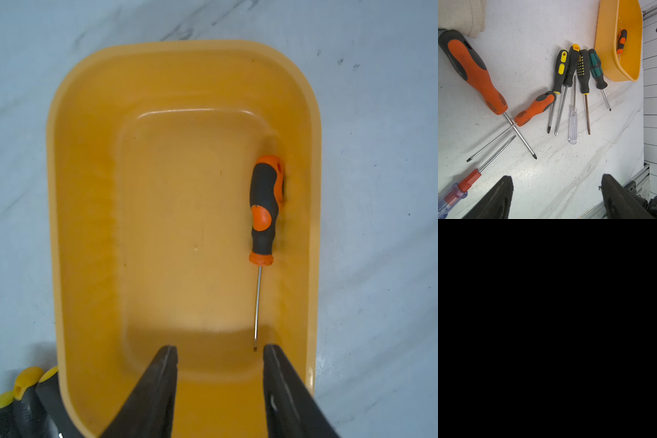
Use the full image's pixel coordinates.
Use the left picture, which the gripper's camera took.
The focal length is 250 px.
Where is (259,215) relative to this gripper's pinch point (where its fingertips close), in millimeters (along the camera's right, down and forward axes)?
(28, -53, 83)

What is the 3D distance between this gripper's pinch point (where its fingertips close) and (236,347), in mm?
130

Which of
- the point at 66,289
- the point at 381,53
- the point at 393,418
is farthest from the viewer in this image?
the point at 393,418

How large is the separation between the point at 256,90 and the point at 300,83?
46mm

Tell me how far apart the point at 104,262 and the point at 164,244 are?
0.157ft

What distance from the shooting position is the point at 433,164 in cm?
19.3

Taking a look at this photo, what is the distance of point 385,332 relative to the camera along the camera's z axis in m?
0.21

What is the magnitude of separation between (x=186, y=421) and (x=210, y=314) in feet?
0.23

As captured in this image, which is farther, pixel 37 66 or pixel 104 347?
pixel 37 66

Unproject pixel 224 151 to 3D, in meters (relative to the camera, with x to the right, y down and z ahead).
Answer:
(0.004, -0.050, 0.198)

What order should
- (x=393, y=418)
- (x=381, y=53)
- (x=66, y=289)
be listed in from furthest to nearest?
(x=393, y=418) → (x=381, y=53) → (x=66, y=289)

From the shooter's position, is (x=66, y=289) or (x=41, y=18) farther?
(x=41, y=18)

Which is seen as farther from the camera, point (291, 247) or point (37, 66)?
point (37, 66)

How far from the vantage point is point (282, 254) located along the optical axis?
0.19m

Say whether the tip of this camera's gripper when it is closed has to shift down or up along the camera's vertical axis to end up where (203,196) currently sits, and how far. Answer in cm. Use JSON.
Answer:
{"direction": "up", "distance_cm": 6.8}

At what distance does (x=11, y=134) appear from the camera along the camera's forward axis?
8.57 inches

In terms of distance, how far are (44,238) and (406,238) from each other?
311 millimetres

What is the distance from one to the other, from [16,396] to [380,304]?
0.32 meters

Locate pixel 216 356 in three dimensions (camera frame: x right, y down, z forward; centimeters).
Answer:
(-0.2, 11.2, 21.4)

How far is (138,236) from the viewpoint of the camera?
0.21 m

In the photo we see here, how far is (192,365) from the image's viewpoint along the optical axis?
0.711 ft

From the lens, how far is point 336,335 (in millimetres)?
209

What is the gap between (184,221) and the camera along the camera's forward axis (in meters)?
0.21

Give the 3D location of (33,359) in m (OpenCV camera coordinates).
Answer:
(-0.175, 0.124, 0.232)

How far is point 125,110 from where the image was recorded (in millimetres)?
192

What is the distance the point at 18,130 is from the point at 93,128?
0.10 metres

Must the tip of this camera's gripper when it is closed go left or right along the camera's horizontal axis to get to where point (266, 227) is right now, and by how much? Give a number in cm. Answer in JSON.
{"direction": "right", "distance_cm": 3.4}
